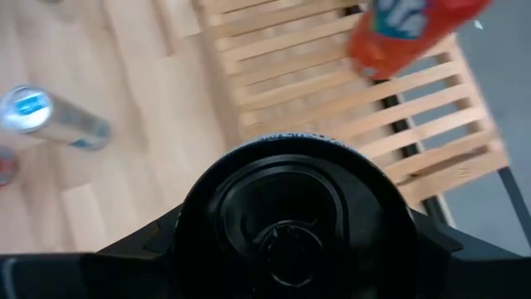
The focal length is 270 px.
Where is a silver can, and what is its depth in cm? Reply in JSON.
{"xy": [39, 115], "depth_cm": 27.3}
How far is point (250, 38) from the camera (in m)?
0.27
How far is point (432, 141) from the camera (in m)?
0.28
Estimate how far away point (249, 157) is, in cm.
7.7
